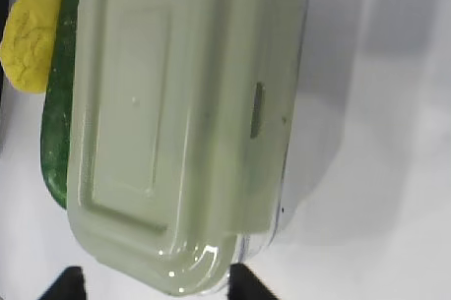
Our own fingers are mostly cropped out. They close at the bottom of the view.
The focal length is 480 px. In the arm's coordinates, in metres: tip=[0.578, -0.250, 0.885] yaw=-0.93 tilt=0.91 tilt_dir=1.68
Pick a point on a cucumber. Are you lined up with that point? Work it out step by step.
Cucumber: pixel (58, 105)
Where the gripper would land if lowered straight down: (351, 255)
Gap right in the image ≈ -0.156 m
Gap up in the image ≈ 0.077 m
Image right, in the arm's axes = (cos(yaw), sin(yaw)) = (cos(-0.93), sin(-0.93)) = (0.598, -0.802)
Image up, in the arm's axes = (-sin(yaw), cos(yaw)) = (0.802, 0.598)
Move = gap right × image right + gap up × image up = -0.156 × (0.598, -0.802) + 0.077 × (0.802, 0.598) = (-0.032, 0.171) m
Target = tip + move = (0.578, -0.250) + (-0.032, 0.171) = (0.546, -0.079) m
Distance to move = √((-0.032)² + 0.171²) = 0.174 m
Lined up (within 0.02 m)? 0.174 ≥ 0.02, so no
